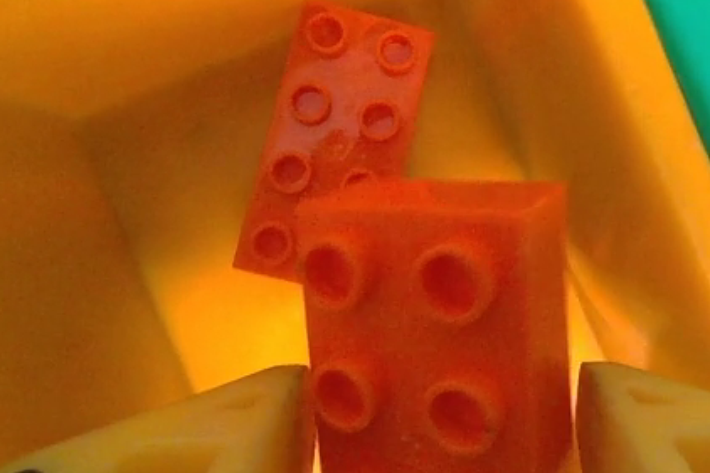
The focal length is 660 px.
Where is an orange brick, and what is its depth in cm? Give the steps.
Pixel: (436, 292)
Opposite edges: (313, 371), (566, 365)
Apparent size = sqrt((566 - 313)^2 + (371 - 365)^2) = 253 px
True size ≈ 3.2 cm
Depth = focal length * true size / apparent size = 660 * 3.2 / 253 = 8.3 cm
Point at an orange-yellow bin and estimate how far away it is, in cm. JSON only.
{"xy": [88, 34], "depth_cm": 11.6}
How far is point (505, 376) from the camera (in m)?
0.076
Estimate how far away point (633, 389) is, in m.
0.080
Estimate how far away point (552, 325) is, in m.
0.083
